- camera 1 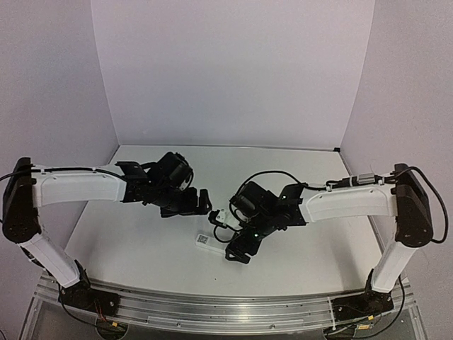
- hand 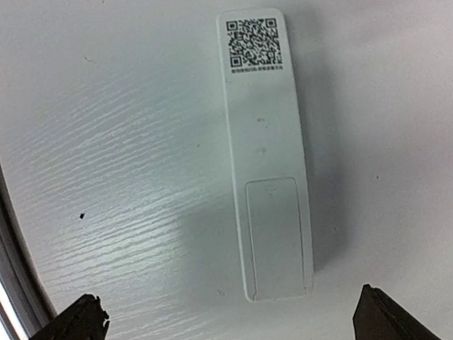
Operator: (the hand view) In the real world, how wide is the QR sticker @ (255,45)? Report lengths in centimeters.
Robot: Roughly 2.4 cm.
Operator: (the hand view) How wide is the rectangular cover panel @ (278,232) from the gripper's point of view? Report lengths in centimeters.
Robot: Roughly 2.4 cm.
